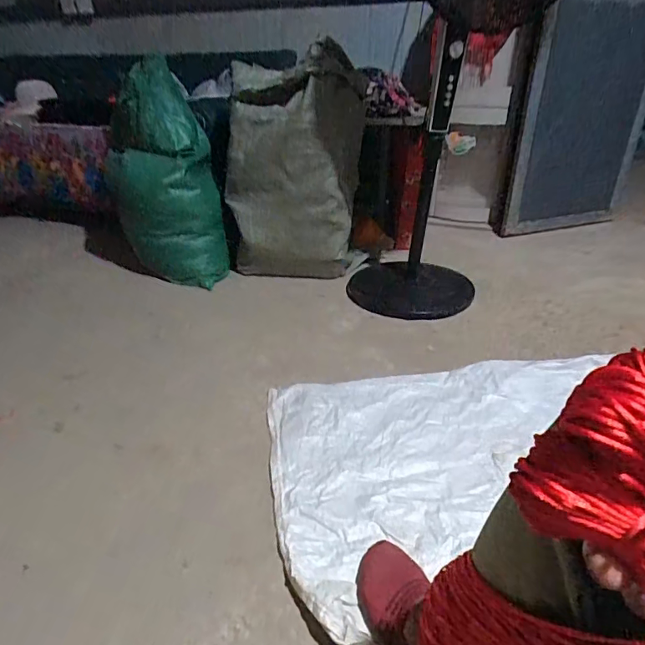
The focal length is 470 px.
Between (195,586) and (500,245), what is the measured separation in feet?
5.376

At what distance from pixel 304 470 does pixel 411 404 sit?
293 millimetres

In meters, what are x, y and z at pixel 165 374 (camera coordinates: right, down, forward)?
(-0.368, 0.122, 1.088)

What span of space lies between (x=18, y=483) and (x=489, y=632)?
0.835 m

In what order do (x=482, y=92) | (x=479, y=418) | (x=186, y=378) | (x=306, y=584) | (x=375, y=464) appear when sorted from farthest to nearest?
(x=482, y=92), (x=186, y=378), (x=479, y=418), (x=375, y=464), (x=306, y=584)

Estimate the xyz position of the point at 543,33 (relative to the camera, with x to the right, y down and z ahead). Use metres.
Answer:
(0.601, -0.785, 1.265)

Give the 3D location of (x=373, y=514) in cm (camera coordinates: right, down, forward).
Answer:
(8.2, 31.2, 75.7)

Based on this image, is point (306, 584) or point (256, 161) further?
point (256, 161)

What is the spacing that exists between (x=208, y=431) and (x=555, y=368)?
2.554 ft

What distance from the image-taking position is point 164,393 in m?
1.029

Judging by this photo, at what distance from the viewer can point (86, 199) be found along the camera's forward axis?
2086 millimetres

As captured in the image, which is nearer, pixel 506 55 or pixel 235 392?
pixel 235 392

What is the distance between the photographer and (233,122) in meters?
1.481

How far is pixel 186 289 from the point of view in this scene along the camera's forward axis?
60.35 inches

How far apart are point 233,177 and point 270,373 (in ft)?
2.336

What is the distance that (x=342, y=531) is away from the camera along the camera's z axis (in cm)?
73.0

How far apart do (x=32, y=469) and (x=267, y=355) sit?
0.551 m

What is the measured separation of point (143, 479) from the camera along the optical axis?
0.849 m

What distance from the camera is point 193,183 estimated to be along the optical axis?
1.486 m

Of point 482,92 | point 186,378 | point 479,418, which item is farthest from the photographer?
point 482,92

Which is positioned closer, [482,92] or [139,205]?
[139,205]

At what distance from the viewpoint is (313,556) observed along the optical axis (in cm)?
68.9

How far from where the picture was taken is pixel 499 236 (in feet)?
6.345
